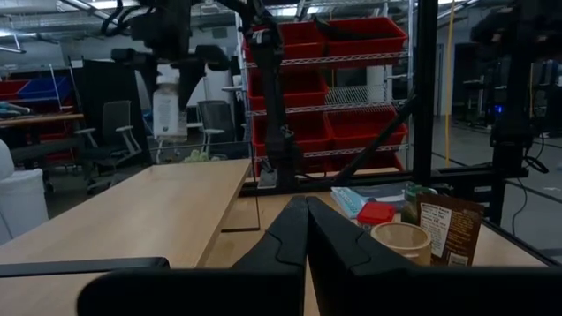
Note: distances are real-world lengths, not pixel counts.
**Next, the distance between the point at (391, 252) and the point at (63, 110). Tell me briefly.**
About 497.2 cm, straight-line.

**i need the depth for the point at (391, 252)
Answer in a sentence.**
Its depth is about 6.4 cm.

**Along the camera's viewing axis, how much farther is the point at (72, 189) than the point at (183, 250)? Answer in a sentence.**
That's about 344.2 cm.

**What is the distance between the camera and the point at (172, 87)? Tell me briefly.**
45.8 cm or so.

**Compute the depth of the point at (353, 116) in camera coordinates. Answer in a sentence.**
The point at (353, 116) sits about 219.9 cm away.

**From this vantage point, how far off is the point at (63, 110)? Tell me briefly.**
394.3 cm from the camera.

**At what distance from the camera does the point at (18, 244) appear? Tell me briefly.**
About 25.8 cm from the camera.

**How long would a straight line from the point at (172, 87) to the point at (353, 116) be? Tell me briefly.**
Approximately 189.8 cm.

